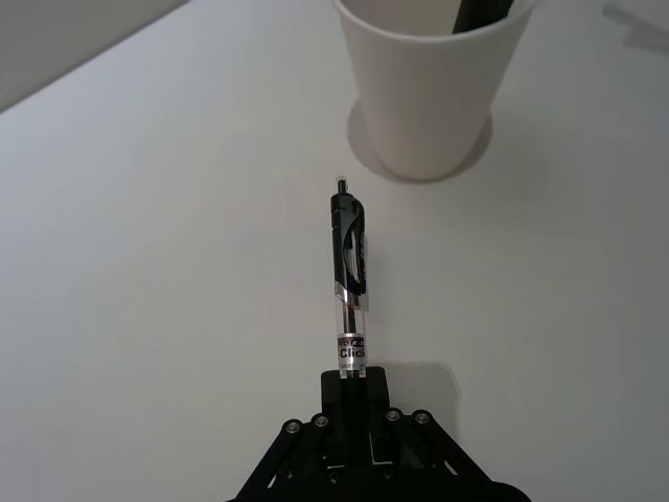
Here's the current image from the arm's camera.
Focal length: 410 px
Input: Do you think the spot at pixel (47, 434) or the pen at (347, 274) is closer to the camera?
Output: The pen at (347, 274), by the look of it.
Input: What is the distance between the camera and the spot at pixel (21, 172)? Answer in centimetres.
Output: Its depth is about 29.0 cm.
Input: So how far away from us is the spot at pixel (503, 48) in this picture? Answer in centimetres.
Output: 15.3 cm, roughly.
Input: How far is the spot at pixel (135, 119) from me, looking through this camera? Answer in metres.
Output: Estimated at 0.298 m.
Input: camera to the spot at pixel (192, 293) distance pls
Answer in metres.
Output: Looks like 0.241 m.
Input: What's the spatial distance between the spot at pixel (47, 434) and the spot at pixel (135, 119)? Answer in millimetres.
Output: It comes to 208 mm.
